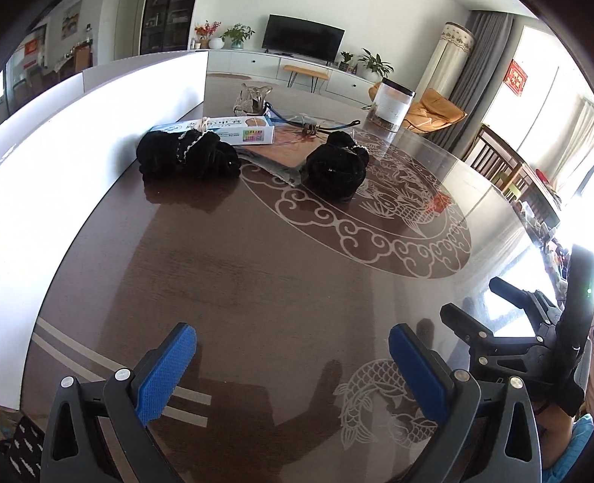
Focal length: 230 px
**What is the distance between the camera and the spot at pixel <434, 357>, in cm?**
7.4

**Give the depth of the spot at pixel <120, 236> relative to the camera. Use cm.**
14.5

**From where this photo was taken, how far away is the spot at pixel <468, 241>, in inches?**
10.8

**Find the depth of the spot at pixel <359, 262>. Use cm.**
18.9

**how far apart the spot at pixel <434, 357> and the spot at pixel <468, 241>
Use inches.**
11.2

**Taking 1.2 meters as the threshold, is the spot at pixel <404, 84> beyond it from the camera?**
Yes

